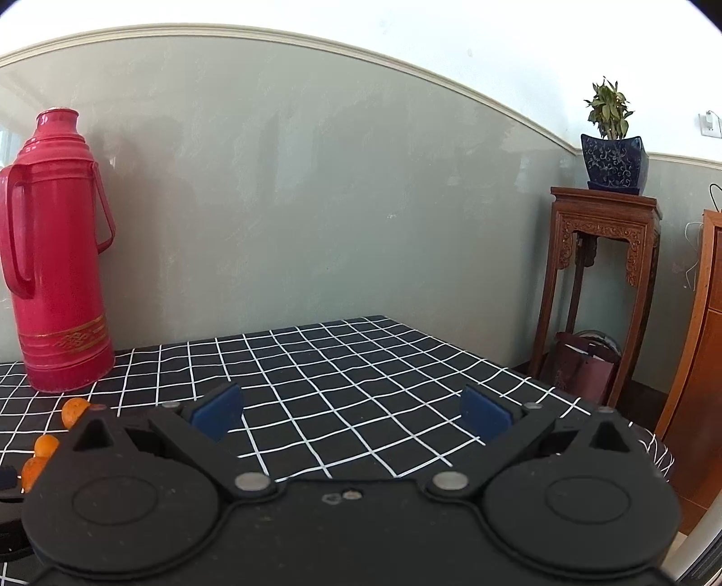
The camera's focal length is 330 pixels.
- Taking depth into account, what's the distance between the potted plant at x=615, y=162 and the fruits at x=73, y=411?
a. 45 in
b. 11 in
c. 22 in
- a. 45 in
- Estimate how far from the lens the potted plant at x=615, y=162 is.
a. 25 in
b. 54 in
- a. 25 in
- distance camera the spot at pixel x=559, y=442
a. 6 in
b. 3 in
- b. 3 in
- Need the camera-distance difference: the spot at pixel x=538, y=162 minus the spot at pixel x=241, y=251.
a. 20 in
b. 14 in
- b. 14 in
- Depth of the spot at pixel x=374, y=325 from the viewer?
a. 12 in
b. 24 in
c. 47 in
- b. 24 in
- Please determine how far apart the spot at pixel x=538, y=162 and the spot at pixel x=381, y=157 are.
a. 24 in
b. 46 in
- a. 24 in
